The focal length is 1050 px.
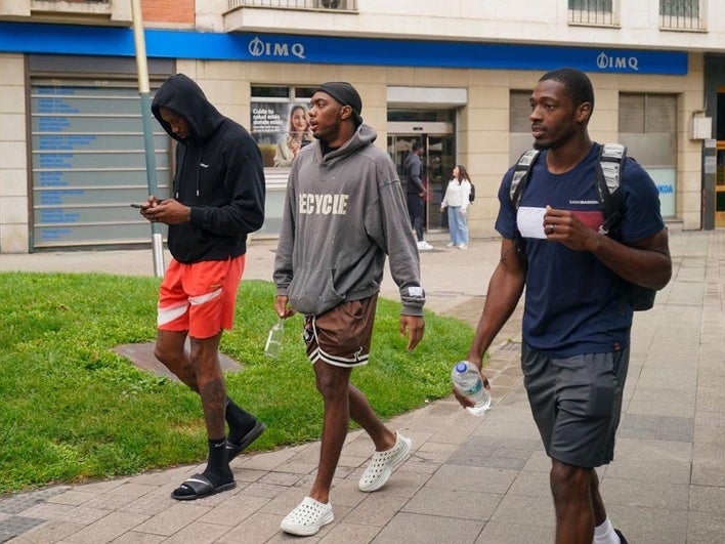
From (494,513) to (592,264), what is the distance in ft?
5.45

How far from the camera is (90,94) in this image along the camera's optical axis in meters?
19.1

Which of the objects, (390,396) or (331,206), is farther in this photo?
(390,396)

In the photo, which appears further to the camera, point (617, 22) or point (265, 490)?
point (617, 22)

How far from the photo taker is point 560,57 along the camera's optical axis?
24.3 metres

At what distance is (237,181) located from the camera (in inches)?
208

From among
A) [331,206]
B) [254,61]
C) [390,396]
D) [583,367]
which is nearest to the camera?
[583,367]

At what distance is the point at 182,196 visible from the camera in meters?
5.38

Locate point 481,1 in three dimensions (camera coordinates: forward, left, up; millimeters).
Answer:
(22583, -2553, 5786)

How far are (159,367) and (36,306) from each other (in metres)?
1.71

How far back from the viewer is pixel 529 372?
12.8ft

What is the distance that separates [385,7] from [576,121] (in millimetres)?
18165

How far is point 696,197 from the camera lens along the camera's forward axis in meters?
26.2

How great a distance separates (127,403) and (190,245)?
1.63 m

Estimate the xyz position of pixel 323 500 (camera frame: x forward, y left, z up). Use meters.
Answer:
(4.73, 0.18, -1.02)

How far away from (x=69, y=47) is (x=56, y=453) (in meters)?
14.3

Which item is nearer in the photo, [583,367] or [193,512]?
[583,367]

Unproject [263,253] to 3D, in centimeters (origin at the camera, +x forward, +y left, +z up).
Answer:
(1925, 181, 34)

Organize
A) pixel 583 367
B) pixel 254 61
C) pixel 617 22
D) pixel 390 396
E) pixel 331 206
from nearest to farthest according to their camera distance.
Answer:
1. pixel 583 367
2. pixel 331 206
3. pixel 390 396
4. pixel 254 61
5. pixel 617 22

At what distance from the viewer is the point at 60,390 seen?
6591 mm

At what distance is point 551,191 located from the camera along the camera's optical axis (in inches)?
149

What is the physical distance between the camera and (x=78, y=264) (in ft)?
55.7

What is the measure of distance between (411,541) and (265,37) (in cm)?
1713
